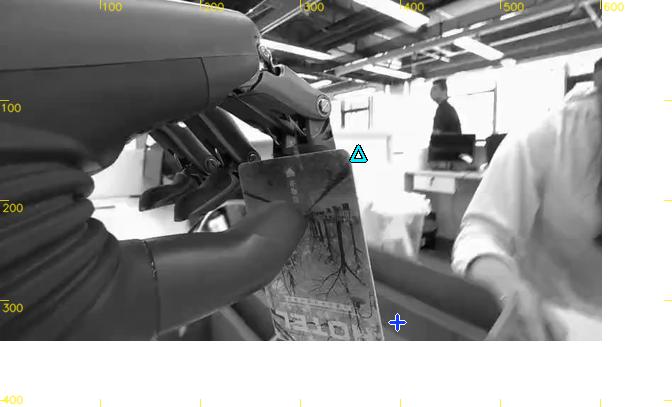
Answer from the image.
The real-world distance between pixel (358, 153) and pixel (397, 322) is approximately 42 centimetres.
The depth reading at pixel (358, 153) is 59 centimetres.
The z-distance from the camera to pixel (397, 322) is 19 centimetres.
